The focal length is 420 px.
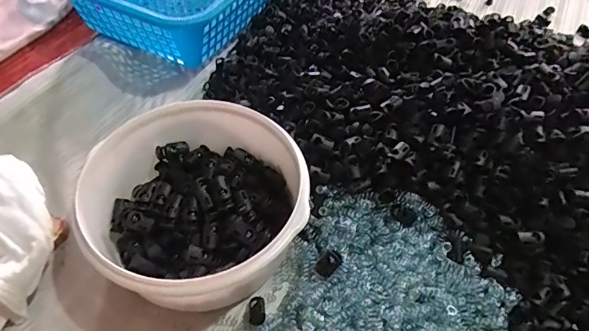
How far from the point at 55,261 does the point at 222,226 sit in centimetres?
15.2

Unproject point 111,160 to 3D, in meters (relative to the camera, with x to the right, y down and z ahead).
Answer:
(-0.142, -0.004, 0.327)

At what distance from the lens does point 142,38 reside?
475 mm

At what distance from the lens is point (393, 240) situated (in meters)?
0.32

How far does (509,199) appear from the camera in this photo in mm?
325

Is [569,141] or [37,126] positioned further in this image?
[37,126]

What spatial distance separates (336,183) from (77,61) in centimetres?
32.5

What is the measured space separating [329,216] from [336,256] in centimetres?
3.7

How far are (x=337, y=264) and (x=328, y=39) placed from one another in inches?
9.39

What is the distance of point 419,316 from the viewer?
0.29 m

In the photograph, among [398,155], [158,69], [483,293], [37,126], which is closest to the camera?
[483,293]

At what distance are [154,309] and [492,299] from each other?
0.25 metres

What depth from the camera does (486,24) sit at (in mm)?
423

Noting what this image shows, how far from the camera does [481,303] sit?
301 mm

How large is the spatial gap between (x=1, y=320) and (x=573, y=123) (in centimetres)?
45.5

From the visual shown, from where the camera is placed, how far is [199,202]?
316mm

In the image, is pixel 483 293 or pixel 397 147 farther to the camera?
pixel 397 147

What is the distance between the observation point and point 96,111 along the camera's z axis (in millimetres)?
434

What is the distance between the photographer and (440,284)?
0.30 metres

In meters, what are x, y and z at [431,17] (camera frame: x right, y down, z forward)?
(0.140, -0.152, 0.432)

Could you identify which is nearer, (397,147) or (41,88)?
(397,147)

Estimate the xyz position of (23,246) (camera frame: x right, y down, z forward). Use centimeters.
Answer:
(-19.8, 5.9, 30.8)

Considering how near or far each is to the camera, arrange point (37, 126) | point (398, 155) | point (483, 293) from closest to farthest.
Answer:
point (483, 293), point (398, 155), point (37, 126)
